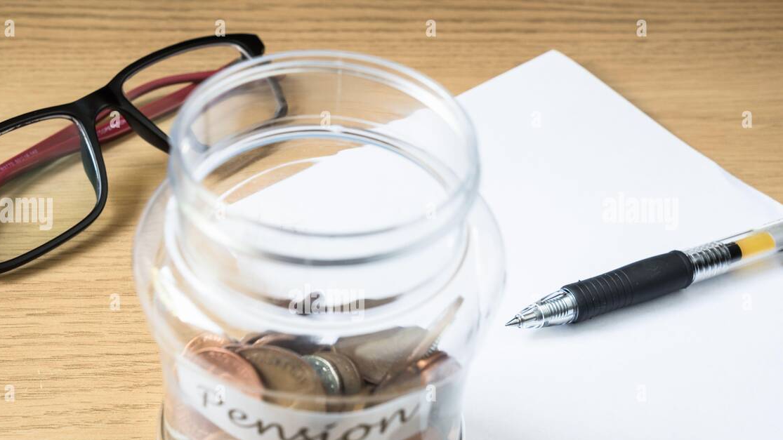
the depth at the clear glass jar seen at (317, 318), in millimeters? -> 339 mm
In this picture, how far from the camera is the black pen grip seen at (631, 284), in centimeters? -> 40.6 cm
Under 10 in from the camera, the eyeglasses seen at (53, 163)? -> No
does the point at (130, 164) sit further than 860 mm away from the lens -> No
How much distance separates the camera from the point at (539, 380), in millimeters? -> 394 mm
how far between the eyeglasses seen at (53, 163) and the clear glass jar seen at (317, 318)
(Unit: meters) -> 0.152 m
